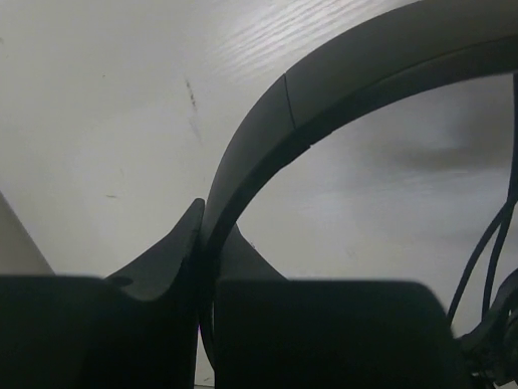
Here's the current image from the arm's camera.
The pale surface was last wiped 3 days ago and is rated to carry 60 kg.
Is 5 cm more than the distance from the fingertips to the headband @ 357,66? Reply YES or NO.
=> NO
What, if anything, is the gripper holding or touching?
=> It is at a dark, curved band that looks like the headband of a pair of headphones.
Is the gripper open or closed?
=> It is nearly closed, with its two fingertips close together.
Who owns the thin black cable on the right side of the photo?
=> The photo can't show who owns the cable, so I can't tell.
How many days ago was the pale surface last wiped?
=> It was last wiped 3 days ago.
